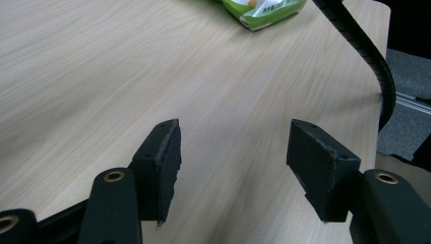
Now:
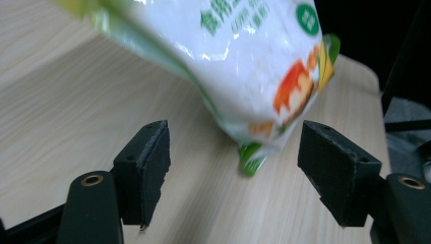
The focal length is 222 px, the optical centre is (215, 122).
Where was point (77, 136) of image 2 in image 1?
[157, 40]
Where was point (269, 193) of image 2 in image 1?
[279, 67]
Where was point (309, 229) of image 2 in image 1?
[306, 83]
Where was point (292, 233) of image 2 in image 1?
[293, 84]
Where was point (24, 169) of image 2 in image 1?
[132, 51]
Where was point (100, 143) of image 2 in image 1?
[169, 42]
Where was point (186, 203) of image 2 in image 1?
[222, 68]
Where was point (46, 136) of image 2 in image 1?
[140, 39]
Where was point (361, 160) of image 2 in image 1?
on the gripper
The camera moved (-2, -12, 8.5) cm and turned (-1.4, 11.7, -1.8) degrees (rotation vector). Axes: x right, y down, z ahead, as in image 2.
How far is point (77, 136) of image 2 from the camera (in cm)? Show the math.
Match in image 1: (157, 40)
Lens distortion: small
Corrected for the turn = (157, 40) rotated by (1.4, -11.7, 1.8) degrees = (107, 24)
Parallax in y = 24 - 136 = -112 px
Pixels from centre = 24 - 122 = -98 px
Depth = (focal length · move down - pixels from centre · move ahead) / parallax = (222 · (-12) - (-98) · 8.5) / (-112) = (-2664 - (-833)) / (-112) = -1831 / (-112) = 16.3 cm
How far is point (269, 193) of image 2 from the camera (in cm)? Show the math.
Match in image 1: (279, 67)
Lens distortion: small
Corrected for the turn = (279, 67) rotated by (1.4, -11.7, 1.8) degrees = (234, 65)
Parallax in y = 65 - 193 = -128 px
Pixels from centre = 65 - 122 = -57 px
Depth = (focal length · move down - pixels from centre · move ahead) / parallax = (222 · (-12) - (-57) · 8.5) / (-128) = (-2664 - (-484.5)) / (-128) = -2179.5 / (-128) = 17.0 cm
